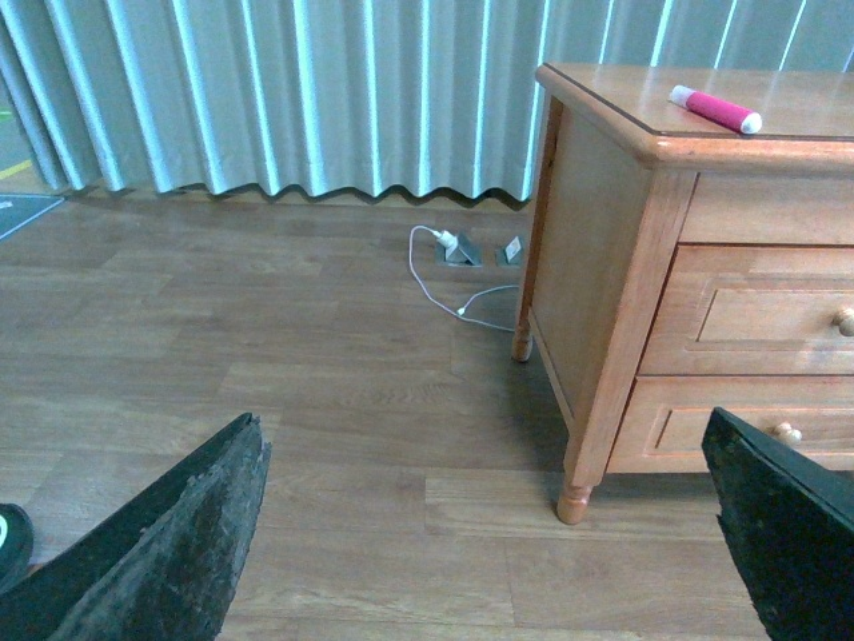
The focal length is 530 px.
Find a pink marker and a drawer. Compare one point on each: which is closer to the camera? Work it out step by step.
Pink marker: at (722, 112), depth: about 42.7 cm
Drawer: at (745, 310), depth: about 50.4 cm
Compare the depths: 42.7 < 50.4
Closer: pink marker
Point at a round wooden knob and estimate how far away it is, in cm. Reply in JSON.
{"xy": [843, 319], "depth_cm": 50.3}
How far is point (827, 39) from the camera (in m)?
1.293
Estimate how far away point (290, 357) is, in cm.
100.3
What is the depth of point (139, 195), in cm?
165.2
